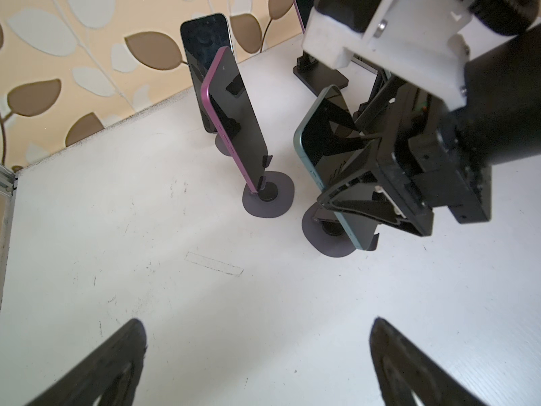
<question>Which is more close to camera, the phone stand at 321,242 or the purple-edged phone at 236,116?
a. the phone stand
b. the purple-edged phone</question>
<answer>b</answer>
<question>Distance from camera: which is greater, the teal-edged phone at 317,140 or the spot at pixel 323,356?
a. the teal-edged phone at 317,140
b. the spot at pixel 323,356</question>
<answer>b</answer>
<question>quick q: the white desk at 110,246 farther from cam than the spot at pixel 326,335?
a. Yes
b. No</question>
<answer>a</answer>
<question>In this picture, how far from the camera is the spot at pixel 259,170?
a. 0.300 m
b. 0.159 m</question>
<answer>a</answer>
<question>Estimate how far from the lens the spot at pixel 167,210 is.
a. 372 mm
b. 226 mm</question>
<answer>a</answer>
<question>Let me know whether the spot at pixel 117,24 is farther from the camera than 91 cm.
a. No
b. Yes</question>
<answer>a</answer>
